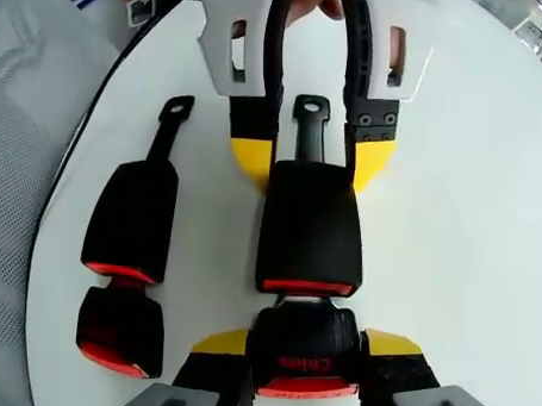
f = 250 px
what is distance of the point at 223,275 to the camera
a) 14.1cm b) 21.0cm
a
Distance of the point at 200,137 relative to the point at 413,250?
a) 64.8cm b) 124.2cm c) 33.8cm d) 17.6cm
d
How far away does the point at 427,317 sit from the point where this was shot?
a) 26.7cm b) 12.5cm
b
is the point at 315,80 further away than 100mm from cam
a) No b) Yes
b
